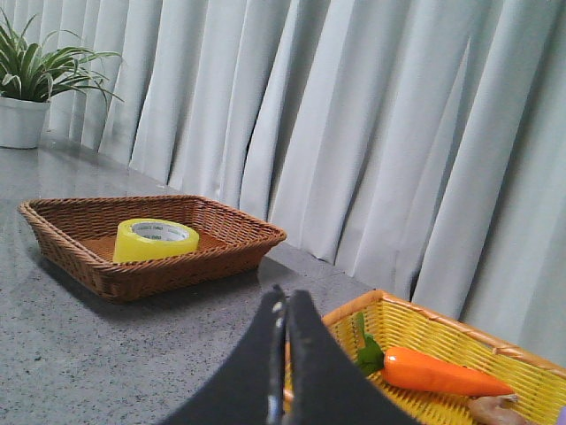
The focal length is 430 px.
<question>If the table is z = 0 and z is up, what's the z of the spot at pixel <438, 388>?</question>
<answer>25mm.</answer>
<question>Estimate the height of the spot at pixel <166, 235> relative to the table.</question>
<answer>52mm.</answer>
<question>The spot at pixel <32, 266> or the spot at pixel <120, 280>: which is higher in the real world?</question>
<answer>The spot at pixel <120, 280>.</answer>
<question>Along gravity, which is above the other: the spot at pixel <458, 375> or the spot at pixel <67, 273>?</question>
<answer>The spot at pixel <458, 375>.</answer>
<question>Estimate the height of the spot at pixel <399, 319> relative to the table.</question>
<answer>45mm.</answer>
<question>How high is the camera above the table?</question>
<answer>269mm.</answer>
